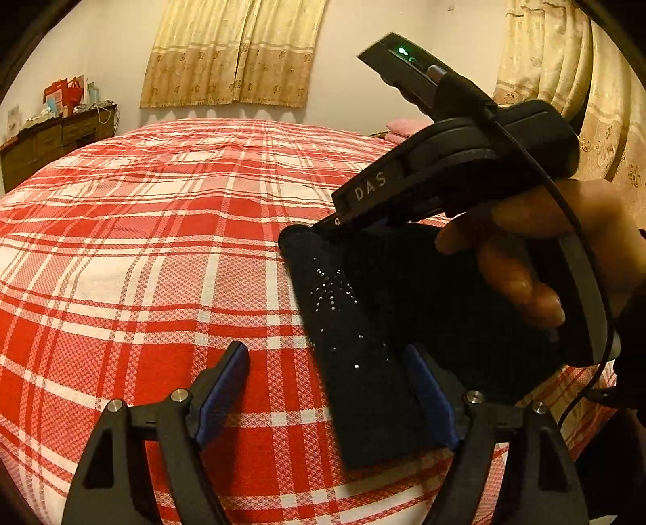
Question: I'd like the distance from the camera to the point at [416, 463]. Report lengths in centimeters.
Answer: Approx. 9 centimeters.

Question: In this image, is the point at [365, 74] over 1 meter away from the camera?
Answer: Yep.

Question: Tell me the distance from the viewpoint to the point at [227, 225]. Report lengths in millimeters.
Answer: Approx. 193 millimeters.

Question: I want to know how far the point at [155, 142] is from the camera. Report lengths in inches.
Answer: Approx. 17 inches.

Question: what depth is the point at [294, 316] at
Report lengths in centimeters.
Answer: Approx. 15 centimeters.

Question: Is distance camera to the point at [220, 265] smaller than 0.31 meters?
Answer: Yep.

